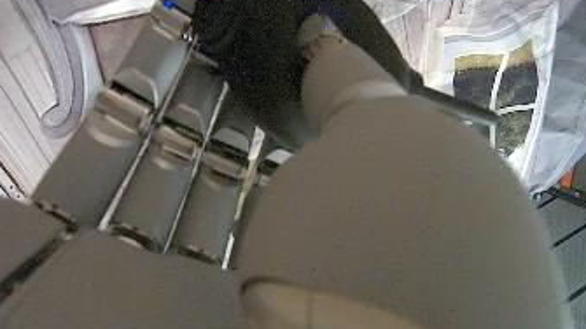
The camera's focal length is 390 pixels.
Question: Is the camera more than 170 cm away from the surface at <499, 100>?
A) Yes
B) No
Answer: B

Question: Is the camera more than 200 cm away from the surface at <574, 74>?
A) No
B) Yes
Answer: A

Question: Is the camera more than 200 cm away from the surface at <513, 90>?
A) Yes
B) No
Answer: B

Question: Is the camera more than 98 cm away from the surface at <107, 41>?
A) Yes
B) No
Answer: B

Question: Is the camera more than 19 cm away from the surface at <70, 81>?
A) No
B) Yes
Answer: B

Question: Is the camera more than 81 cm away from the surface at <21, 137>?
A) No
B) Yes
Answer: A

